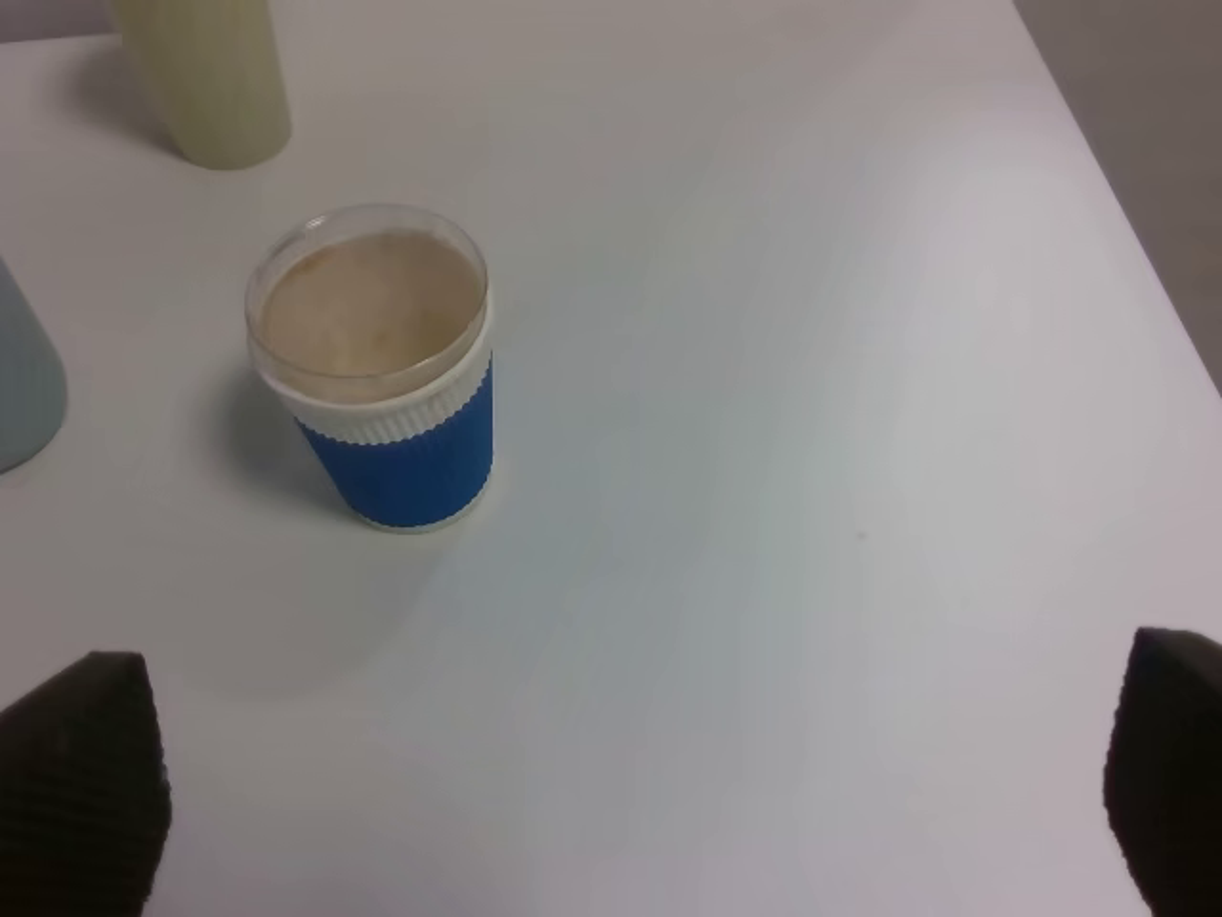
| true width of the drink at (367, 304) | 7 centimeters |
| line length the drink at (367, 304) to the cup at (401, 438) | 5 centimeters |
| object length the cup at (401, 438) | 11 centimeters |
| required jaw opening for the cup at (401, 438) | 7 centimeters |
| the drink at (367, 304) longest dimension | 10 centimeters |
